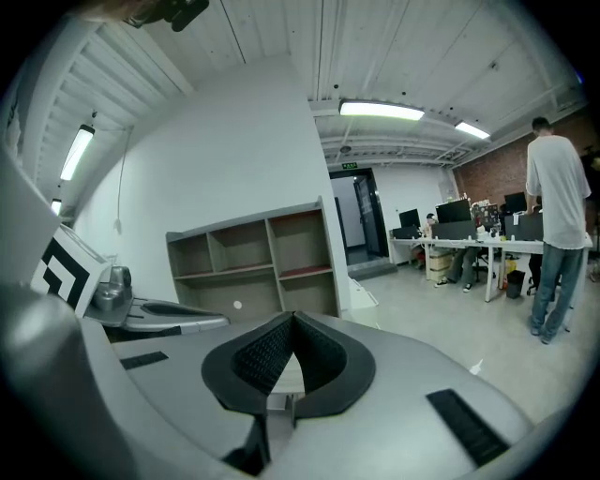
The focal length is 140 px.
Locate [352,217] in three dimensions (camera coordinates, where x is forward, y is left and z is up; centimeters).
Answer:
(378.5, -147.3, 63.7)

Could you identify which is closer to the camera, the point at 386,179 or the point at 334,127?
the point at 334,127

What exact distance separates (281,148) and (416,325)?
2.056m

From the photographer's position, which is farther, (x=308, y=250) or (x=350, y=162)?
(x=350, y=162)

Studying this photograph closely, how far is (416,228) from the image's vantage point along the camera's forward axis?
2.269 m

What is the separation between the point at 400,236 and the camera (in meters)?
2.711

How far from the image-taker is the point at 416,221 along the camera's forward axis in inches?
89.96

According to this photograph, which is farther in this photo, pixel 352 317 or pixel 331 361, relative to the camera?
pixel 352 317

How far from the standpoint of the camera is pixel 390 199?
10.249ft

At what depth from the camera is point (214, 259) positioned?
2.084 ft

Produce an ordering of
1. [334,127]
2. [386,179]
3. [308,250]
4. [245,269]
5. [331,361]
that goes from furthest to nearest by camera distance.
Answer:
1. [386,179]
2. [334,127]
3. [308,250]
4. [245,269]
5. [331,361]

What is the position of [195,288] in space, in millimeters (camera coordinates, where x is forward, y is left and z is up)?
(753, 653, -305)

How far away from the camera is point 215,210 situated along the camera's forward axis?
2.412ft

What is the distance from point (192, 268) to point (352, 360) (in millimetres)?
977

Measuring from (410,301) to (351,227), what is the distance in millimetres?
2487

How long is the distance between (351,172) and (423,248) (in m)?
2.469

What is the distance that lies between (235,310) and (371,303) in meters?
0.994

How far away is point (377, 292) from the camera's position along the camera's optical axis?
87.54 inches

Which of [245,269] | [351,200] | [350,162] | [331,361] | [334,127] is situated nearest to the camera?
[331,361]

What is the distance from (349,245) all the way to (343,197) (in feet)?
4.408

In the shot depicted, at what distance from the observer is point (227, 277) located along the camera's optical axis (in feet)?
2.427

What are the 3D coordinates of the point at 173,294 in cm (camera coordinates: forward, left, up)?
(67.2, 76.9, -33.8)

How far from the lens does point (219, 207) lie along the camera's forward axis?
73.4 centimetres
